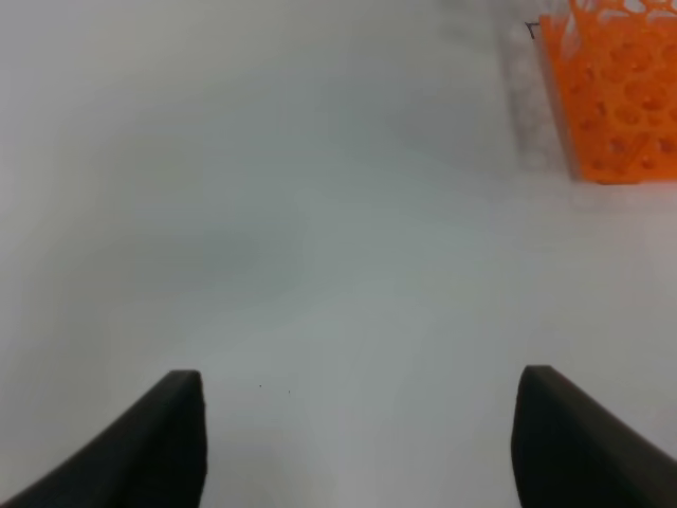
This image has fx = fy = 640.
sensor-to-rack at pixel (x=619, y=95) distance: 0.430m
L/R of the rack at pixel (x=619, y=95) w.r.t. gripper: right
